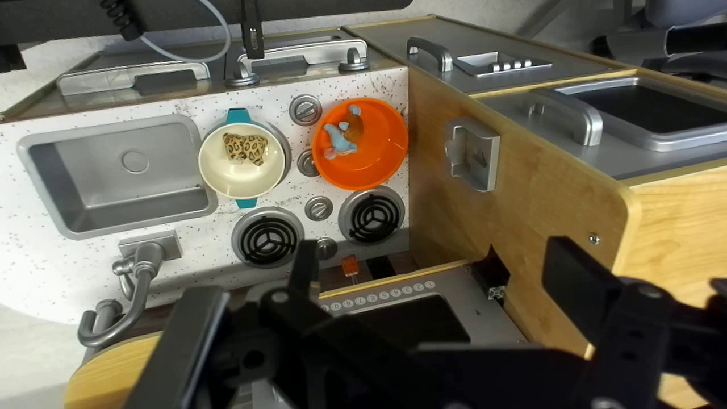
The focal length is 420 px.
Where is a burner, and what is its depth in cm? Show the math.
Position in the image: (268, 229)
Opposite edges: (232, 237), (303, 237)
Apparent size = 303 - 232 = 71 px
True size ≈ 12.8 cm
Distance from the camera = focal length × true size / apparent size = 420 × 12.8 / 71 = 75.7 cm
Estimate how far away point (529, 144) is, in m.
0.426
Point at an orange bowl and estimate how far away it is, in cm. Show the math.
Position in the image: (356, 171)
Opposite edges: (313, 144), (407, 144)
Apparent size = 407 - 313 = 94 px
True size ≈ 15.7 cm
Distance from the camera = focal length × true size / apparent size = 420 × 15.7 / 94 = 70.1 cm
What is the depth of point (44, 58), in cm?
87.1
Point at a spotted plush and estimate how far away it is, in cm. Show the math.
Position in the image: (246, 146)
Opposite edges: (225, 143), (264, 151)
Apparent size = √((264 - 225)² + (151 - 143)²) = 40 px
True size ≈ 6.2 cm
Distance from the camera = focal length × true size / apparent size = 420 × 6.2 / 40 = 65.1 cm
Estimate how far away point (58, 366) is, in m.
1.070
